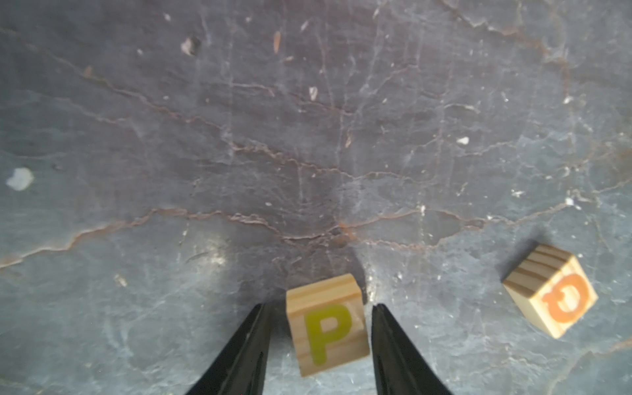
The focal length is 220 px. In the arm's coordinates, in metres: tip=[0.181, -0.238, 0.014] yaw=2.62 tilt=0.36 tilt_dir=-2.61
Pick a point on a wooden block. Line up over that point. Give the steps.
Wooden block: pixel (549, 288)
Going straight down, the gripper lands at: (319, 316)
Error right in the picture ~ 0.106 m
Error up in the picture ~ 0.006 m
Picture right, in the arm's axes = (cos(yaw), sin(yaw)) = (cos(2.62), sin(2.62)) = (-0.867, 0.498)
Picture up, in the arm's axes = (-sin(yaw), cos(yaw)) = (-0.498, -0.867)
Move = error right * picture right + error up * picture up = 0.106 * (-0.867, 0.498) + 0.006 * (-0.498, -0.867) = (-0.095, 0.048) m
Target = tip + move = (0.181, -0.238) + (-0.095, 0.048) = (0.086, -0.190) m
Distance to move = sqrt((-0.095)**2 + 0.048**2) = 0.106 m
Lined up already (within 0.02 m)? 0.106 >= 0.02, so no
